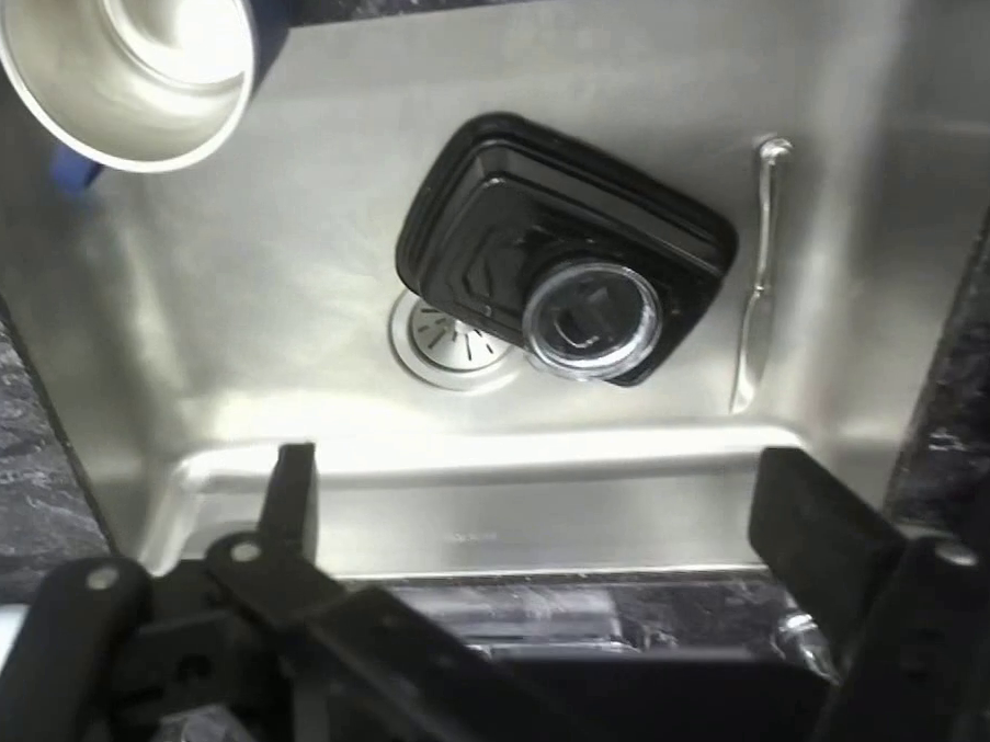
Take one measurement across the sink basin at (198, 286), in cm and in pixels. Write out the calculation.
True size ≈ 55.2 cm
Edges: (25, 353), (972, 246)
Size in pixels = √((972 − 25)² + (353 − 246)²) = 953 px
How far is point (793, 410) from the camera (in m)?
0.629
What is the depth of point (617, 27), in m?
0.490
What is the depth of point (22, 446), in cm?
54.6
